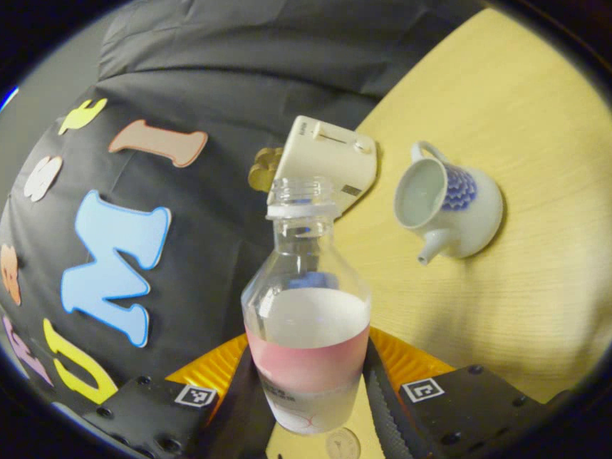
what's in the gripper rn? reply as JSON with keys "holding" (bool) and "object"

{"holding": true, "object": "clear bottle"}

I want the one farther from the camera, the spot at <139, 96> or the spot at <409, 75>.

Looking at the spot at <139, 96> and the spot at <409, 75>, the one further back is the spot at <139, 96>.

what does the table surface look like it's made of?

It looks like light-coloured wood or a wood-effect laminate.

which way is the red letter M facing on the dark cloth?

The big M on the dark cloth is blue, not red, and it's lying turned on its side.

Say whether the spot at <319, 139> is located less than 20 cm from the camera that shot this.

no

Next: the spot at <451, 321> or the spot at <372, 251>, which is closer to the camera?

For the spot at <451, 321> versus the spot at <372, 251>, closer to the camera is the spot at <451, 321>.

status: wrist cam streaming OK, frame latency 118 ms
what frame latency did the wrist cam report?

The wrist cam reported a frame latency of 118 ms.

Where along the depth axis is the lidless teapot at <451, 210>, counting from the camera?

The camera is separated from the lidless teapot at <451, 210> by 12.9 cm.

